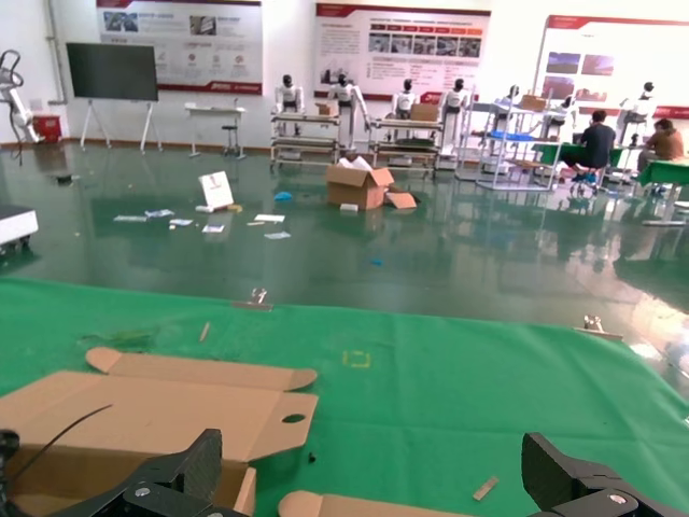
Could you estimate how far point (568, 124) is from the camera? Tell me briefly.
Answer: Close to 6.01 m.
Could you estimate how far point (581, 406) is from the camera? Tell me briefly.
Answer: Close to 0.53 m.
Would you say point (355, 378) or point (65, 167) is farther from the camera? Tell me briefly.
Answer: I'd go with point (65, 167).
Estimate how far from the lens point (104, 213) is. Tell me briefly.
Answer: Around 3.83 m.
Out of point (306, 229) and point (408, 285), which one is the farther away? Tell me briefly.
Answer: Point (306, 229) is more distant.
